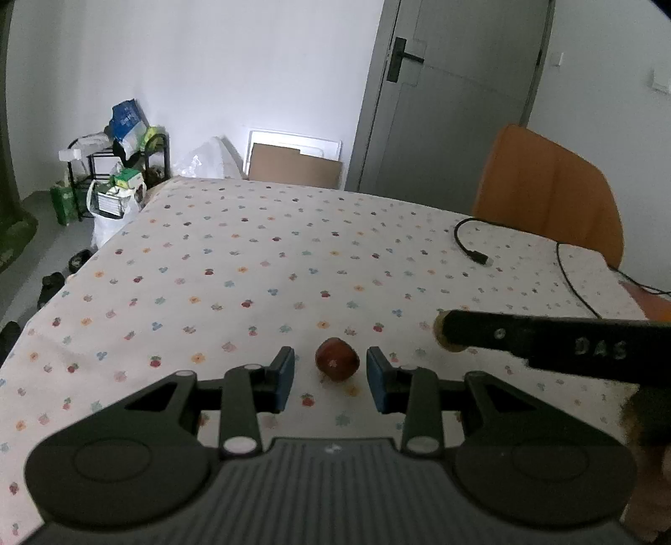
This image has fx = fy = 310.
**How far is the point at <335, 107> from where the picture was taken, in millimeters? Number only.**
1375

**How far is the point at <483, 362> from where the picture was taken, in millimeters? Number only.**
201

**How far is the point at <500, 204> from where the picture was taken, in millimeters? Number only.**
527

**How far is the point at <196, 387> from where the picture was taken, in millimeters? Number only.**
88

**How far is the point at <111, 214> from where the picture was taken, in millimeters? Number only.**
1204

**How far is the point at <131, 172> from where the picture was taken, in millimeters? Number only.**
1236

